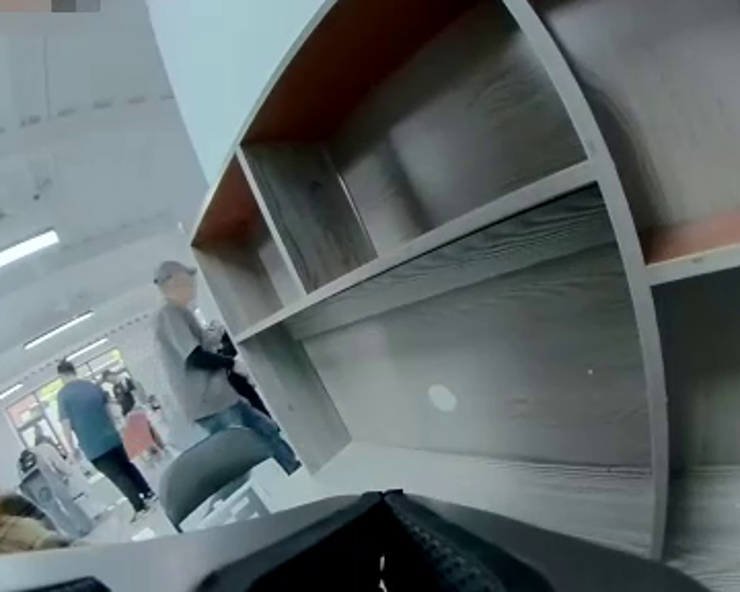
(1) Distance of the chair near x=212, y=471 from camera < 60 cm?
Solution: No
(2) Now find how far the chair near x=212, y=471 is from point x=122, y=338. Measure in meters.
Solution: 4.023 m
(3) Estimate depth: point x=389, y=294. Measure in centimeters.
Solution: 43.8 cm
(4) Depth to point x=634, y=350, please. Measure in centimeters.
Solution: 25.3 cm
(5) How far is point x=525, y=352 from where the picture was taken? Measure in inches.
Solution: 13.5 in
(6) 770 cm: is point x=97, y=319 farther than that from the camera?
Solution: No
